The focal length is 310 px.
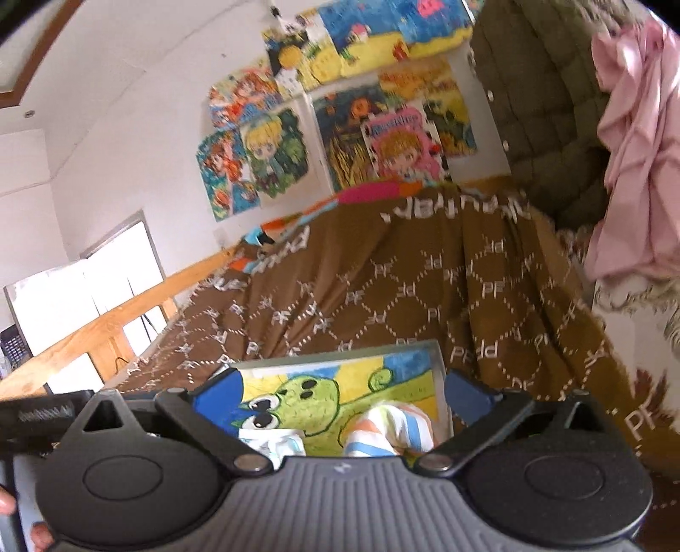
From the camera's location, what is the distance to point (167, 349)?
0.562 meters

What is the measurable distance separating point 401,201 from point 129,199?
4.982 ft

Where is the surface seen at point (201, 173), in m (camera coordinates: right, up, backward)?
(-0.628, 0.529, -1.212)

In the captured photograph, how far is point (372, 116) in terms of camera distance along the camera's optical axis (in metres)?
0.960

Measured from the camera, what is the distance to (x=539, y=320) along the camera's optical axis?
1.212 ft

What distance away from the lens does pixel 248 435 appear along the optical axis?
0.310 meters

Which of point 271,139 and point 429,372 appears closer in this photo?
point 429,372

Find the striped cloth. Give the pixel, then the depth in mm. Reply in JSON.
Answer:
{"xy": [389, 428], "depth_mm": 267}

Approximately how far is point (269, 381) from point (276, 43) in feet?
3.954

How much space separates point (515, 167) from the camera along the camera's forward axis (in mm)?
649

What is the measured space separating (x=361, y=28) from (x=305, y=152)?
538 millimetres

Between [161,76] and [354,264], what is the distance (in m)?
1.444

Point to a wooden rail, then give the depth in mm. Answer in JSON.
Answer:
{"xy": [86, 331], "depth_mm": 507}

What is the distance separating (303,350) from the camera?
20.61 inches

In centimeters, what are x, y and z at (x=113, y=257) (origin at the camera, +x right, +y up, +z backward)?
(-148.4, 23.2, -161.8)

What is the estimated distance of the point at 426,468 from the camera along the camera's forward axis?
2.10 inches

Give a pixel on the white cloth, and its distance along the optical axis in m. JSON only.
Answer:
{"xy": [272, 443], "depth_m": 0.293}

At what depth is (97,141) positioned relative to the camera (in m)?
1.307

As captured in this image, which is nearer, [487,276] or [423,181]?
[487,276]

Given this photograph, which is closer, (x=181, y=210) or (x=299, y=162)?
(x=299, y=162)
